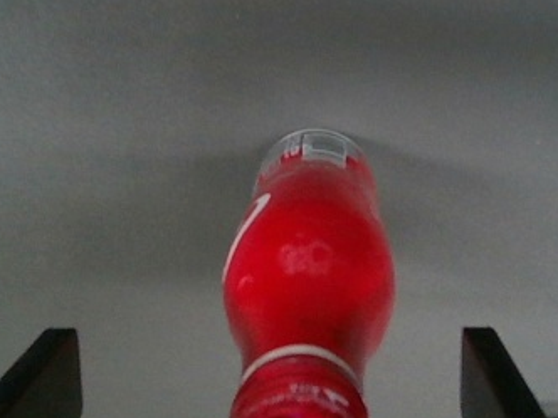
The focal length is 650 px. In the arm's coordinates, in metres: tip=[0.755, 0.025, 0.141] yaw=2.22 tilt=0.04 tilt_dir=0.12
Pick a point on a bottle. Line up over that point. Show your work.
Bottle: at (308, 346)
Where the gripper would land: (262, 340)
Offset right in the image ≈ 0.011 m
Offset up in the image ≈ 0.010 m
Image right, in the arm's axes = (cos(yaw), sin(yaw)) = (cos(2.22), sin(2.22)) = (-0.605, 0.797)
Image up, in the arm's axes = (-sin(yaw), cos(yaw)) = (-0.797, -0.605)
Move = offset right × image right + offset up × image up = 0.011 × (-0.605, 0.797) + 0.010 × (-0.797, -0.605) = (-0.015, 0.003) m
Goal = tip + move = (0.755, 0.025) + (-0.015, 0.003) = (0.740, 0.028) m
Length of the move = √((-0.015)² + 0.003²) = 0.015 m
Lined up to begin with (within 0.02 m)? 0.015 < 0.02, so yes
